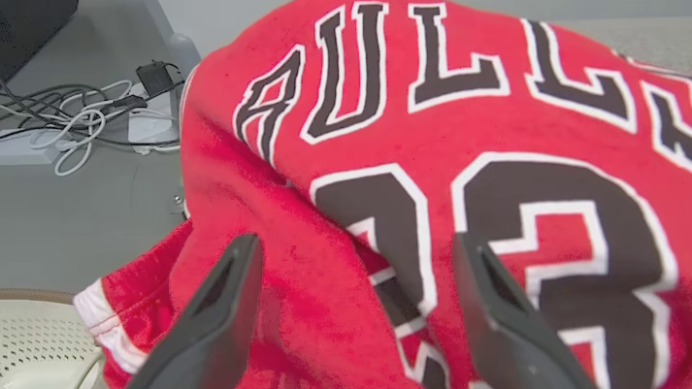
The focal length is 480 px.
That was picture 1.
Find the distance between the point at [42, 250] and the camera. Approximately 92.9 centimetres.
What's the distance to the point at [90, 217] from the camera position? Approximately 96.3 centimetres.
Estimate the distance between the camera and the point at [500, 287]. Approximately 8.3 centimetres.
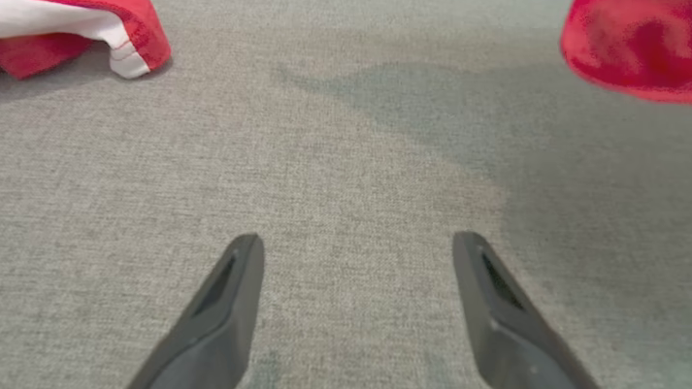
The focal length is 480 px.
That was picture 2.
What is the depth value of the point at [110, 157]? Approximately 18.1 centimetres.
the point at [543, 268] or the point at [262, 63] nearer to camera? The point at [543, 268].
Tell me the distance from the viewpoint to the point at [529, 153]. Approximately 19.8 centimetres.
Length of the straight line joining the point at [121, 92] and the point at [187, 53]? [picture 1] Approximately 50.4 centimetres.
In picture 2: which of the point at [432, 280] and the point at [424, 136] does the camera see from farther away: The point at [424, 136].
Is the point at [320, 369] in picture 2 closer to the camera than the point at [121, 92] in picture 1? Yes.
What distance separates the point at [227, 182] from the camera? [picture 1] Approximately 14.8 centimetres.
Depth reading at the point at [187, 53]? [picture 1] Approximately 78.0 centimetres.
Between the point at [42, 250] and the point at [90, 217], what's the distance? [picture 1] Approximately 10.5 centimetres.
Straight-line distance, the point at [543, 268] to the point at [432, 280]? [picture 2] Approximately 3.9 centimetres.
